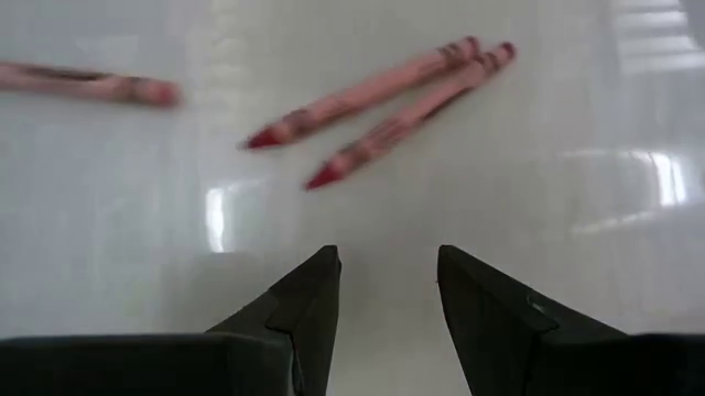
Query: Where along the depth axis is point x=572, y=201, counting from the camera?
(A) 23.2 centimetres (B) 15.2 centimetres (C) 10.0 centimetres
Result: (B) 15.2 centimetres
